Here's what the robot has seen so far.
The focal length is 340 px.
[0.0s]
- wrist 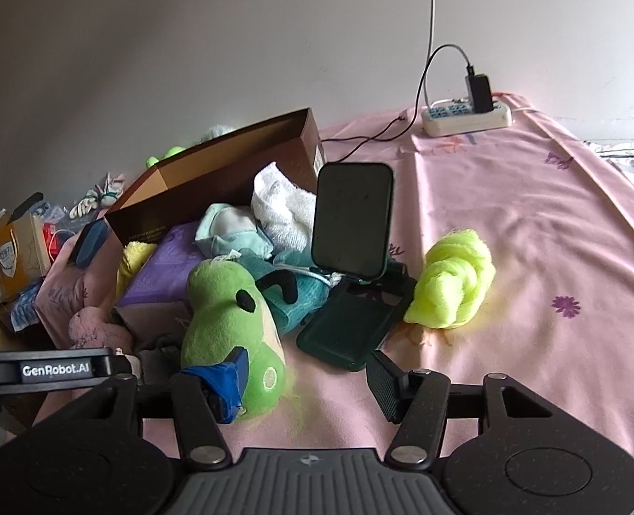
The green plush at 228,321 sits 22 cm from the camera.
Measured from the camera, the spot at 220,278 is 25 cm away.
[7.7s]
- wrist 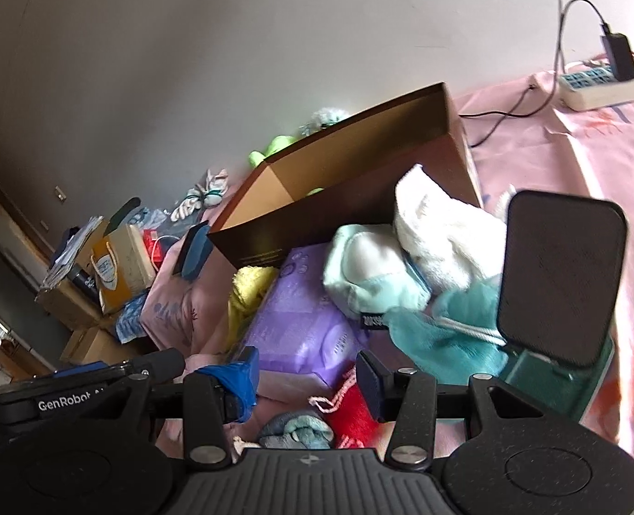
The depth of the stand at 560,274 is 14 cm.
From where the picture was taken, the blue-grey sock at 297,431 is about 22 cm away.
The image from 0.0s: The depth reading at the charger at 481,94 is 50 cm.
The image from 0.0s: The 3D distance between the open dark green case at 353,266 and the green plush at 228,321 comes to 10 cm.
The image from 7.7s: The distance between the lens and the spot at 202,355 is 34 cm.
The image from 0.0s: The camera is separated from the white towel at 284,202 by 38 cm.
